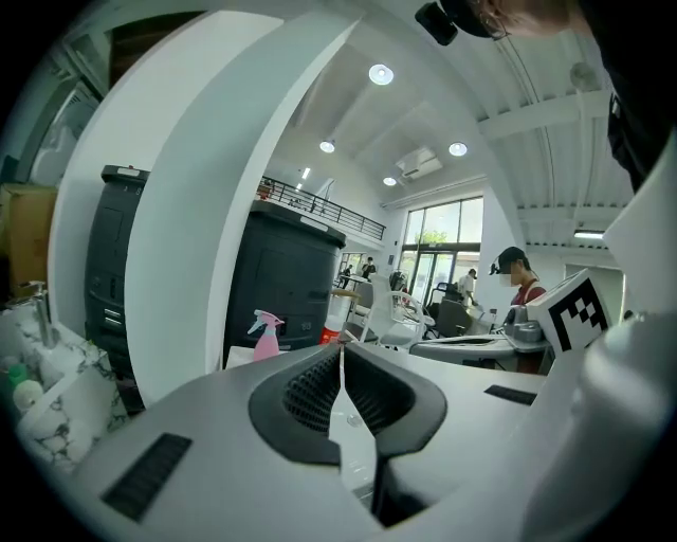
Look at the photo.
depth from camera for the spot at column 465, row 167
Answer in m. Tell me briefly.
Somewhere near 3.66 meters.

Can you tell how far the spot at column 327, row 356 is from the camera? Answer in m. Tell me briefly.
About 0.09 meters.

For this photo, is the spot at column 453, row 221 or the spot at column 421, row 145 closer to the camera? Tell me briefly.
The spot at column 421, row 145, by the look of it.

How far from the camera would you say the spot at column 463, row 258 is? Answer in m. Tell me briefly.
Around 4.39 meters.

Is it more than 11 meters from the camera to the spot at column 450, row 239? Answer yes or no.
No.

Range to the spot at column 264, row 182? Answer in m. Tell me briefly.
Approximately 4.94 meters.

What is the Euclidean distance between the spot at column 463, row 258 and the spot at column 450, row 239? Answer in m. Tell me briefly.
Just about 0.84 meters.

